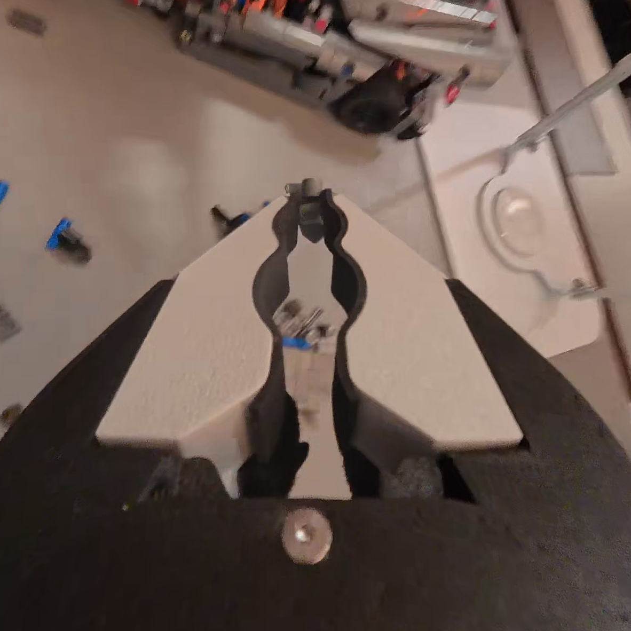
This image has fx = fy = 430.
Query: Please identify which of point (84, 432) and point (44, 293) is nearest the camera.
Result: point (84, 432)
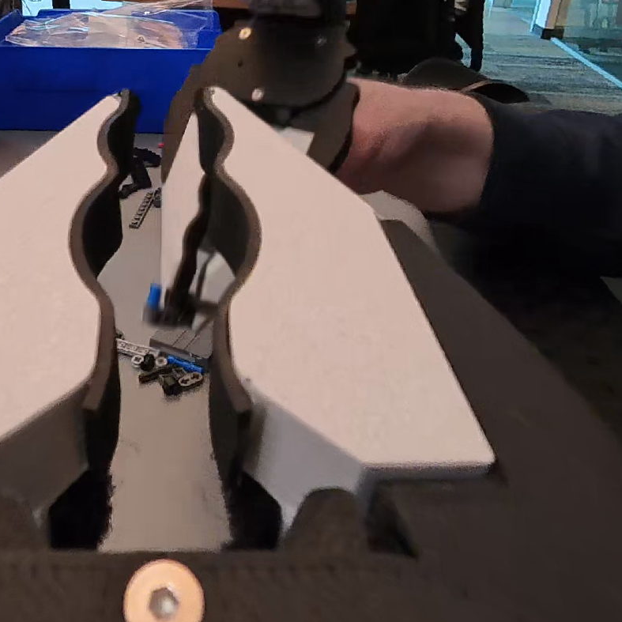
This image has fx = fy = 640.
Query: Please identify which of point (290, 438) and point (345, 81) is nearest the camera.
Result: point (290, 438)
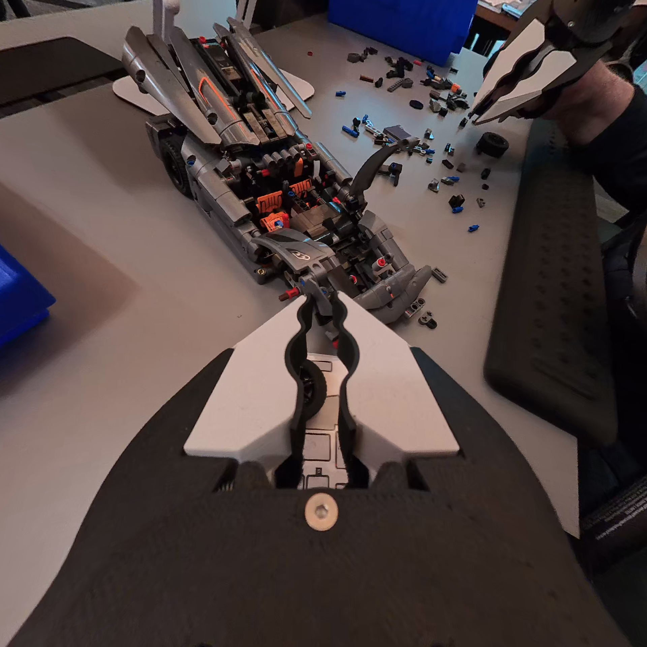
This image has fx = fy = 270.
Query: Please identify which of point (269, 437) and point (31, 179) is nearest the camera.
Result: point (269, 437)
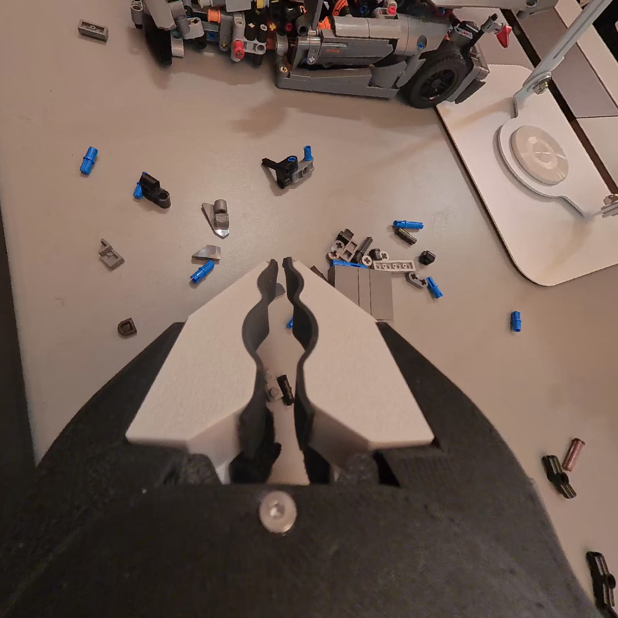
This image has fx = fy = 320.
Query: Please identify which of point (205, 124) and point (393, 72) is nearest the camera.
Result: point (205, 124)
